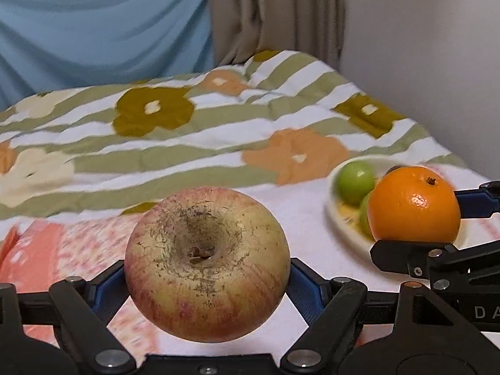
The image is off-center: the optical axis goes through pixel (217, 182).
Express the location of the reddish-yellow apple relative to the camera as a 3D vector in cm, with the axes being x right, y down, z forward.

[0.0, 2.5, 12.2]

